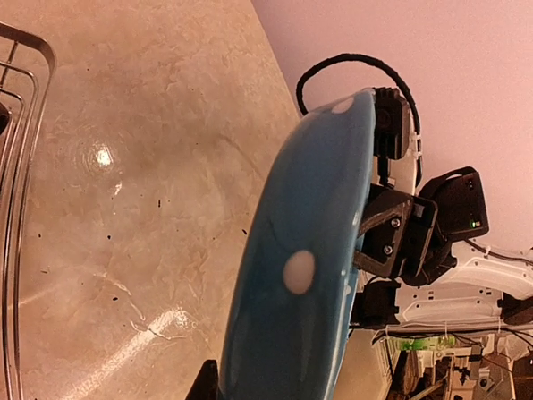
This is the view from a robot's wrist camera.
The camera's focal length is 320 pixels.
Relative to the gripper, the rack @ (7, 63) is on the left.
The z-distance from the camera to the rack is 8.6 inches.
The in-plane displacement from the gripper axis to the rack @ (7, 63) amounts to 9.2 inches left and 4.9 inches up.
